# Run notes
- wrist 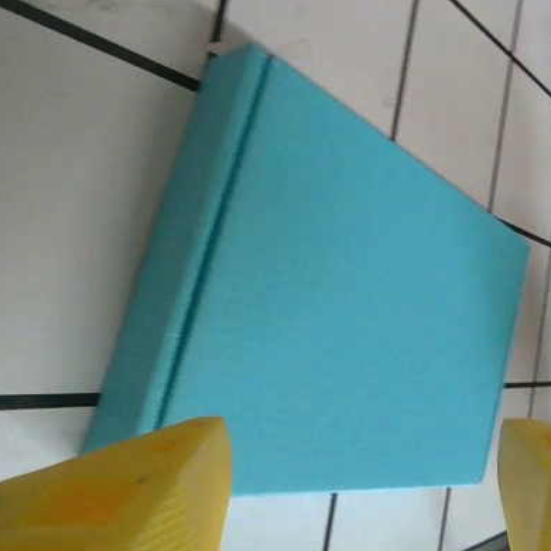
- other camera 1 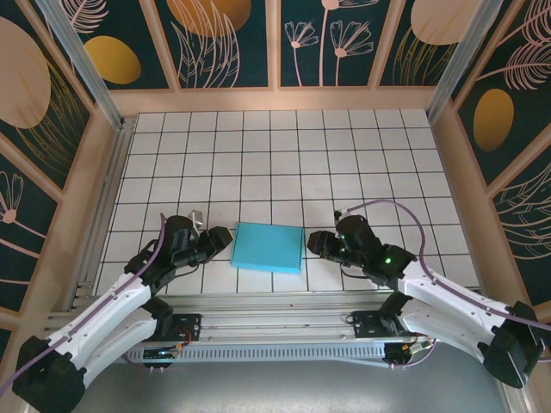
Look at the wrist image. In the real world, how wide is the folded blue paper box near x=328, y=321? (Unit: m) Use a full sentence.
Side to side, the width of the folded blue paper box near x=328, y=321 is about 0.129 m.
